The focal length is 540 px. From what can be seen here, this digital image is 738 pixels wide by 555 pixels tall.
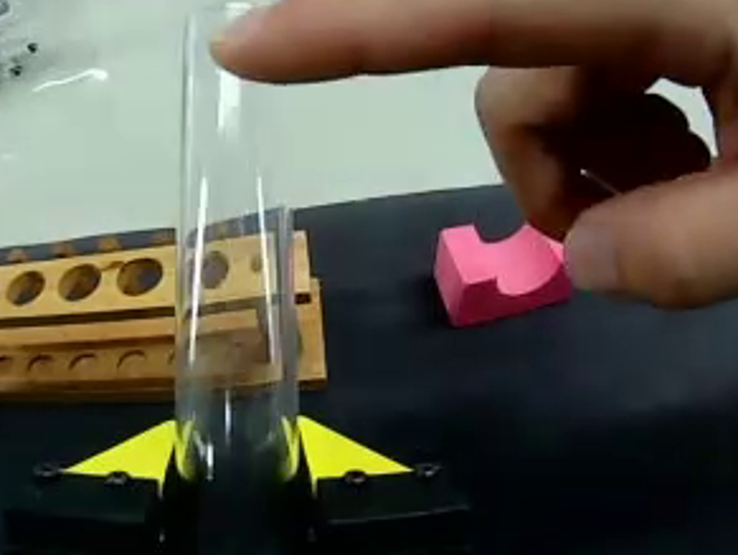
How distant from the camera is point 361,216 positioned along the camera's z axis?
0.364 m

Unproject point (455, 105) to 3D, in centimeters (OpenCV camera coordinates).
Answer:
(33.6, -62.4, 190.1)

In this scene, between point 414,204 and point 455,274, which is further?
point 414,204

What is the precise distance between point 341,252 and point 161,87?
2.080 m

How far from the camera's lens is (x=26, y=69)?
232.8cm

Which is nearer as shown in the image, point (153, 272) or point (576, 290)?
point (153, 272)

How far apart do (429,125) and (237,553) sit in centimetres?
183.7

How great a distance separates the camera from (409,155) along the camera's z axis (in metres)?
1.703

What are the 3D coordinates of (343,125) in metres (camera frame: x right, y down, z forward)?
(-0.080, -0.529, 1.823)

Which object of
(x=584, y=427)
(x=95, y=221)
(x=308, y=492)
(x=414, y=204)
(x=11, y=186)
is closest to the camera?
(x=308, y=492)

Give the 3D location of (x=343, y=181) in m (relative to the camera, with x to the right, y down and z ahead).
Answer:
(-0.075, -0.294, 1.625)

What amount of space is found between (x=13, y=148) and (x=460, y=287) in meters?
2.203

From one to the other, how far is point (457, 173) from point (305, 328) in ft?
4.677

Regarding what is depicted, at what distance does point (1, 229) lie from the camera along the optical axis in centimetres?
148.6

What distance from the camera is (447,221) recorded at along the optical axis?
0.360m

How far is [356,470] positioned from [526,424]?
0.198 metres

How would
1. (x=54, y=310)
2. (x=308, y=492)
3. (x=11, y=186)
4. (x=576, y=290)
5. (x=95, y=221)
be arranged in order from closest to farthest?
(x=308, y=492)
(x=54, y=310)
(x=576, y=290)
(x=95, y=221)
(x=11, y=186)

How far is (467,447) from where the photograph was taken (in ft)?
0.839

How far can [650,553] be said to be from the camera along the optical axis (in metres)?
0.212

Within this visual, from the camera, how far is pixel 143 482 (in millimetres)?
76

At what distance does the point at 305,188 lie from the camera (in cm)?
160.1

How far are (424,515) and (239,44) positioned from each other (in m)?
0.085

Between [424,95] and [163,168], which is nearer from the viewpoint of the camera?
[163,168]
